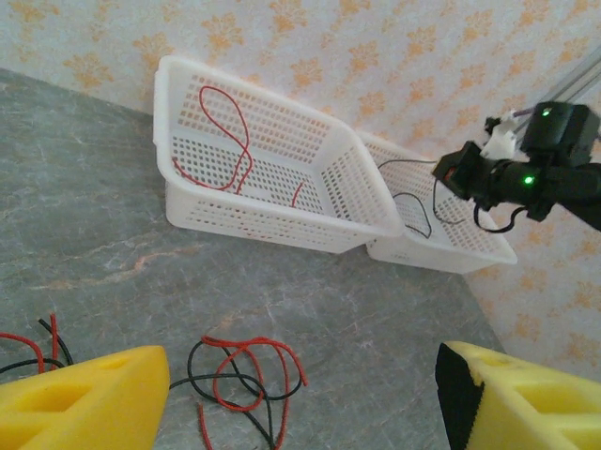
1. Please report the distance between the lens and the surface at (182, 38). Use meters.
0.498 m
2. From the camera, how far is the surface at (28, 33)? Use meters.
0.448 m
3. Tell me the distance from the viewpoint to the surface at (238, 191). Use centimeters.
53.8 cm
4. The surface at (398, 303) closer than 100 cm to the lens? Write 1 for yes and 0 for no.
1
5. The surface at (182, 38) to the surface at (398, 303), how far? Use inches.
20.0 in
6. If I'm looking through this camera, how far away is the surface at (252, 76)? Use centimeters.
56.5 cm
